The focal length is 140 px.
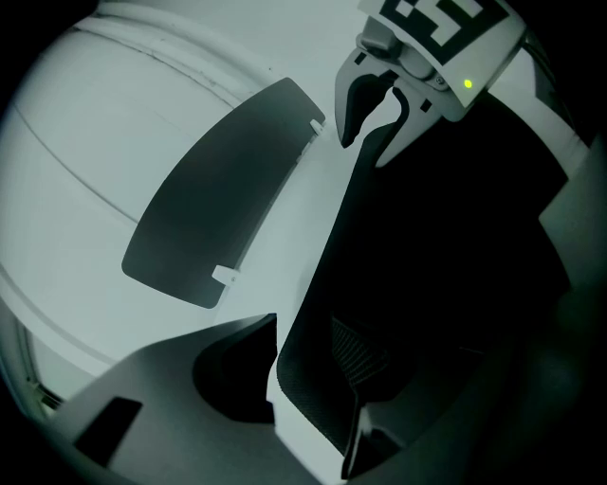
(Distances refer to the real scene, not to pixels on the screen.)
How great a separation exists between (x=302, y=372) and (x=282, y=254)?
0.20 metres

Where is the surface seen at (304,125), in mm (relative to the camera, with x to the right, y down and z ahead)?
(2, -469, 469)

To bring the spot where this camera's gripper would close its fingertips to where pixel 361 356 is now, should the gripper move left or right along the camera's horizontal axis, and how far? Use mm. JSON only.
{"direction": "right", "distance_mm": 22}

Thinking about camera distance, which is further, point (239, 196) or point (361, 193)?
point (239, 196)

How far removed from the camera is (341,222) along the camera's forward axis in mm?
184

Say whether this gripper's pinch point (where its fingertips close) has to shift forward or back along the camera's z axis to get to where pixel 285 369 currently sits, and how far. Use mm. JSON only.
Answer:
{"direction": "forward", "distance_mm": 21}

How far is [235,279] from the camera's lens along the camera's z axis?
35.0 centimetres

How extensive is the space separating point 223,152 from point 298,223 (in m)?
0.28

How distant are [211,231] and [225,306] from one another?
19.9 centimetres

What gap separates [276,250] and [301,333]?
18.1 centimetres

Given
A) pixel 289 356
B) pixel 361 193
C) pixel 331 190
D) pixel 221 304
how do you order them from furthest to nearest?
pixel 221 304 > pixel 331 190 > pixel 361 193 > pixel 289 356

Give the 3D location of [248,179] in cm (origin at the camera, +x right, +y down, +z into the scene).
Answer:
(-15.6, -18.0, 36.3)

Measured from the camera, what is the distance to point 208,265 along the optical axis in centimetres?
31.5

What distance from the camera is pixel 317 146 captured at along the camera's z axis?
0.46 meters

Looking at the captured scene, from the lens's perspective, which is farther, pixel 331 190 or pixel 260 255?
pixel 260 255

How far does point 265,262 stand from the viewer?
30.2 cm

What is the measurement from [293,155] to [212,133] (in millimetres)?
266

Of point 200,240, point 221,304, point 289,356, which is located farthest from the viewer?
point 221,304

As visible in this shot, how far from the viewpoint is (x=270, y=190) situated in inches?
16.28

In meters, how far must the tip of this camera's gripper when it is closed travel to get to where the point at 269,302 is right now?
0.14

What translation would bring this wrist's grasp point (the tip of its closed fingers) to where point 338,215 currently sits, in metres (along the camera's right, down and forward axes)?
(0.039, -0.094, 0.085)

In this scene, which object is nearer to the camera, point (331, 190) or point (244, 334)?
point (244, 334)

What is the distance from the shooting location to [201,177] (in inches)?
11.24

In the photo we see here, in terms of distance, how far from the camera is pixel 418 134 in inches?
3.57

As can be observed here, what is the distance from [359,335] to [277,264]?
0.22 metres

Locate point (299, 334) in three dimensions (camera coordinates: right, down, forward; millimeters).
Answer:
(-6, 102, 145)

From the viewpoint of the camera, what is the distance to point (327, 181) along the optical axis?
0.954 feet
